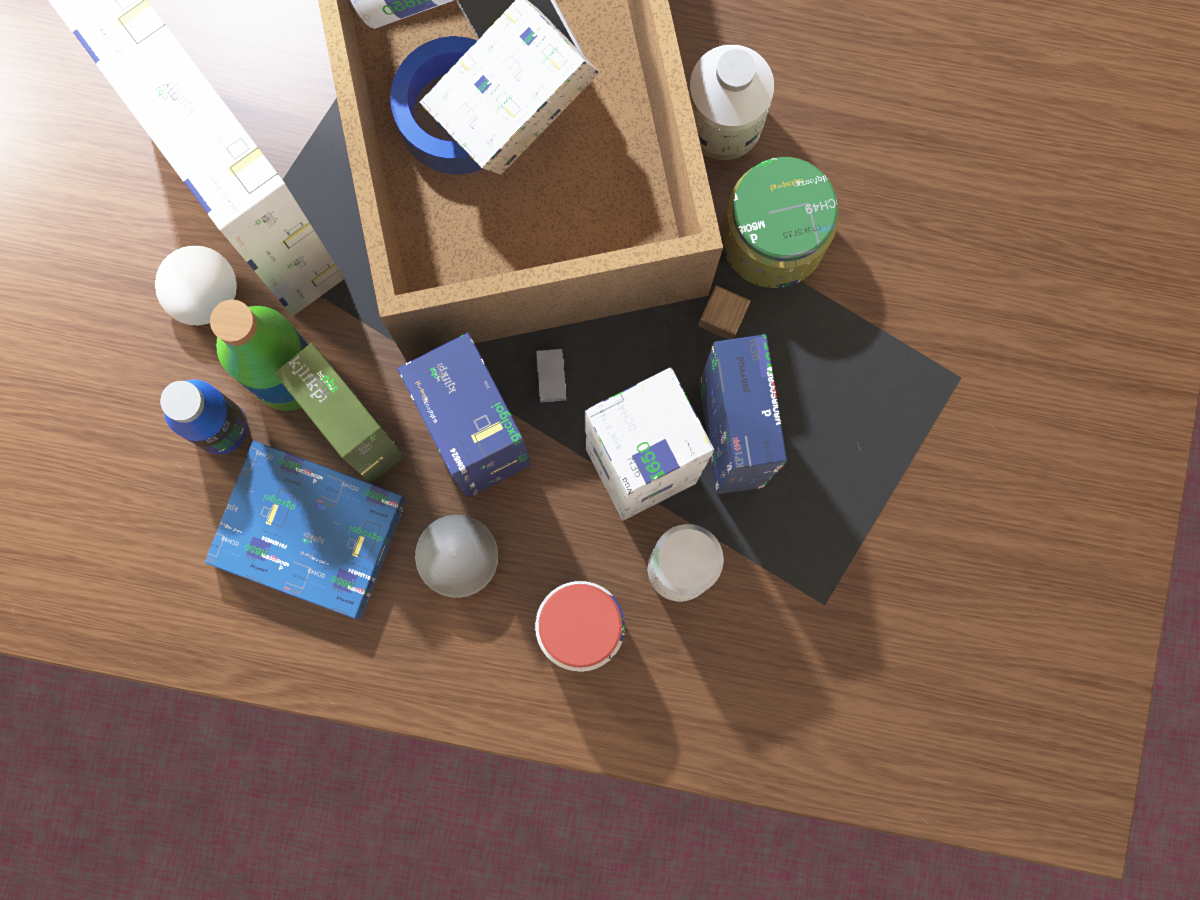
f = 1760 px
Query: depth from camera for the point at <940, 195>
(A) 0.4 m
(B) 0.8 m
(C) 1.5 m
Result: (C)
Query: Is the point at <10, 759> at a shallower depth than the bottle near <204, 416>?
(A) Yes
(B) No
Result: (B)
Query: Of the point at <149, 435> and the point at <404, 749>, which lies nearer to the camera?
(A) the point at <149, 435>
(B) the point at <404, 749>
Result: (A)
Query: Estimate how far from the lens the box near <742, 414> is.
(A) 0.4 m
(B) 1.3 m
(C) 0.7 m
(D) 2.4 m
Result: (B)
Query: In this picture, how far from the camera is the point at <438, 402>?
(A) 1.3 m
(B) 2.7 m
Result: (A)
Query: Give me the range from the camera to the point at <493, 369>.
(A) 1.5 m
(B) 2.5 m
Result: (A)
Query: Give me the range from the camera to the point at <320, 407>.
(A) 1.3 m
(B) 8.7 m
(C) 2.4 m
(D) 4.6 m
Result: (A)
Query: Measure the bottle near <204, 416> to the box near <742, 414>, straight line.
(A) 2.2 m
(B) 0.7 m
(C) 1.3 m
(D) 0.4 m
Result: (D)
